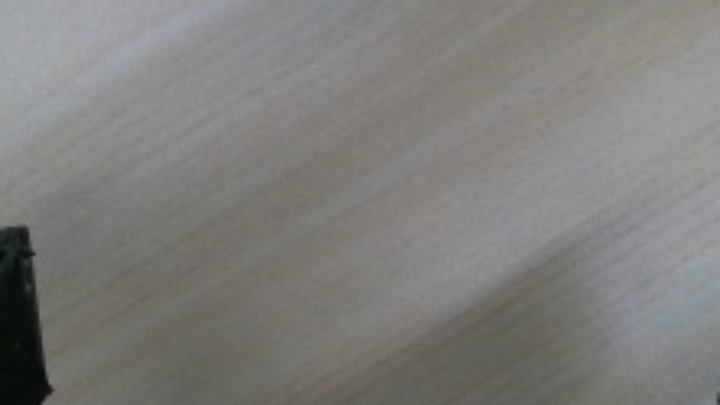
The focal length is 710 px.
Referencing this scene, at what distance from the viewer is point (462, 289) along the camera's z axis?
12.5 centimetres

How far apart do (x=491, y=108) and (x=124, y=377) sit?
8.1 cm

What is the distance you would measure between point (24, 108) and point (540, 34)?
0.311 feet

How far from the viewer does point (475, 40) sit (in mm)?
130

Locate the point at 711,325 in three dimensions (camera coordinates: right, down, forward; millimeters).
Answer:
(62, 22, 126)

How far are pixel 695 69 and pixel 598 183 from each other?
2.8 centimetres

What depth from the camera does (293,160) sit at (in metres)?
0.126

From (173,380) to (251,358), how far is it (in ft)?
0.046

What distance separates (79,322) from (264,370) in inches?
1.33

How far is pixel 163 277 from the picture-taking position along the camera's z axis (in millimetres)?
122

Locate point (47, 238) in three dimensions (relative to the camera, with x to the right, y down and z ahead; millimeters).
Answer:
(-56, 6, 122)

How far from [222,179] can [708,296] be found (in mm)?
88

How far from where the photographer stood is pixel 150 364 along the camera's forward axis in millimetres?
121

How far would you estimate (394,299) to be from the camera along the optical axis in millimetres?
124

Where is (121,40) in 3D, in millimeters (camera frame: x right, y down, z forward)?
(-44, -30, 127)

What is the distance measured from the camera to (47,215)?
0.402 ft

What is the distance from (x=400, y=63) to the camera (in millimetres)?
129

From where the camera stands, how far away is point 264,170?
0.125 meters
